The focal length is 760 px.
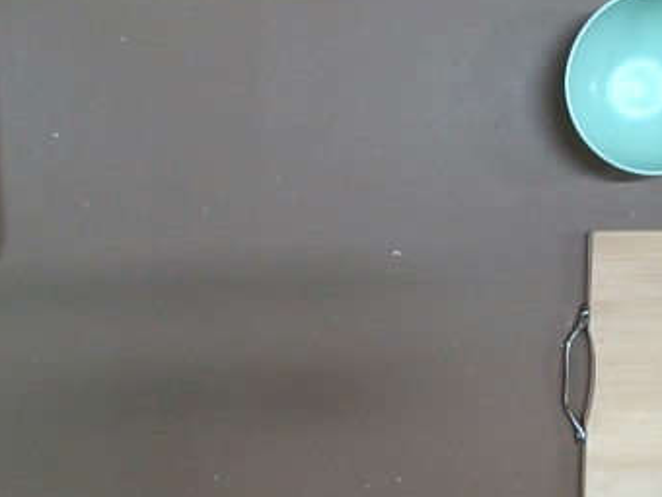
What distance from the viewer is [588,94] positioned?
1.832 ft

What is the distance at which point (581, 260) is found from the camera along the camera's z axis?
592mm

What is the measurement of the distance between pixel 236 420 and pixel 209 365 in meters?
0.052

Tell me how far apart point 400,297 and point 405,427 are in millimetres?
111

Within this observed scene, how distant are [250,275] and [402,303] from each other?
12.6cm

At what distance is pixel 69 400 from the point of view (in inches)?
25.94

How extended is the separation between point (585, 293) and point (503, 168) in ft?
0.398

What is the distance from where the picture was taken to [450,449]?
24.52 inches

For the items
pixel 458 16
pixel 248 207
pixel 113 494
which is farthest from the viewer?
pixel 113 494

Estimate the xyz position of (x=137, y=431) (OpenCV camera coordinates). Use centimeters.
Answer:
(-16.4, 15.6, 65.5)

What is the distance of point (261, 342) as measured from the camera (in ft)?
2.075

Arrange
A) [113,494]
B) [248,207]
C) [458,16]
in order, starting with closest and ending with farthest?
1. [458,16]
2. [248,207]
3. [113,494]

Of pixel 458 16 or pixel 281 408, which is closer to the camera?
pixel 458 16

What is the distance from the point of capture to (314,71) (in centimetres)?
60.3

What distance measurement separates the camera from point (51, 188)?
639 mm

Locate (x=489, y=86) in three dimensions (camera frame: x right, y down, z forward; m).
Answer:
(0.125, -0.127, 0.587)

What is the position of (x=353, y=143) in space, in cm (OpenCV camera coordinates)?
(1.9, -8.3, 60.5)

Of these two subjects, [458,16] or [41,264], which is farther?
[41,264]

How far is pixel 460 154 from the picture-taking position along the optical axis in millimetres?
596

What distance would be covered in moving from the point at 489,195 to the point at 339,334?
16.7 centimetres

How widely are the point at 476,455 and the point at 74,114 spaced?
431mm

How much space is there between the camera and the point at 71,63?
0.626 m
